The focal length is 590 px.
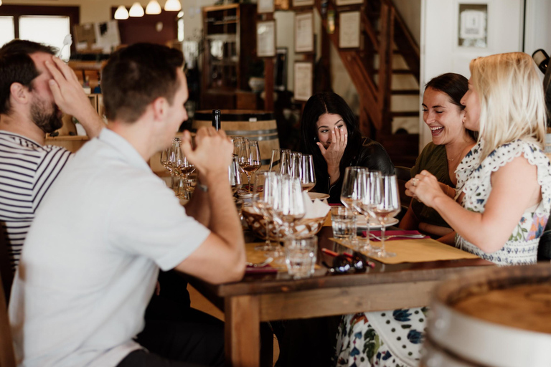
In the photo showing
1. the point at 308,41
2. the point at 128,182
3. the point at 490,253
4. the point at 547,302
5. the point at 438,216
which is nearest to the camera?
the point at 547,302

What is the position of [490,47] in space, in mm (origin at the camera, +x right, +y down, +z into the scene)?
(1853, -1173, 5074)

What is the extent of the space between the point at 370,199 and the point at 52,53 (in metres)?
1.24

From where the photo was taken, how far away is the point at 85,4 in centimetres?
1429

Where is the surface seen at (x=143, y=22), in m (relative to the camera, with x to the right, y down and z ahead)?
(-3.33, -4.05, 14.78)

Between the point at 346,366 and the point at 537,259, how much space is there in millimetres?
771

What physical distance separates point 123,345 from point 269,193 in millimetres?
562

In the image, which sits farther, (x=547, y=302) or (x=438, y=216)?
(x=438, y=216)

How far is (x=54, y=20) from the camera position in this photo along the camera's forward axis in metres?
14.4

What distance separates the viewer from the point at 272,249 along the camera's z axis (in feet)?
5.83

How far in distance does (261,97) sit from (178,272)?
706 cm

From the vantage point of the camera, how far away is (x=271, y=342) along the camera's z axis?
236cm

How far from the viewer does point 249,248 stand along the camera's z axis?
1808 millimetres

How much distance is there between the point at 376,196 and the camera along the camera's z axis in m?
1.73

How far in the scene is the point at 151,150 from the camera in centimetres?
155

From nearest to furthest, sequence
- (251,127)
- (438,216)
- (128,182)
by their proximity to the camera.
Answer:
(128,182) < (438,216) < (251,127)

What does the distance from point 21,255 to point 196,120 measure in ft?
11.0

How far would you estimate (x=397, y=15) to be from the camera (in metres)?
6.54

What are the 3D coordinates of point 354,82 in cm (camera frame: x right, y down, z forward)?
(88, -112, 655)

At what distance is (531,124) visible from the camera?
186cm

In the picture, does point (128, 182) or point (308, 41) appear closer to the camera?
point (128, 182)

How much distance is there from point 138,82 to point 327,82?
6.44 meters
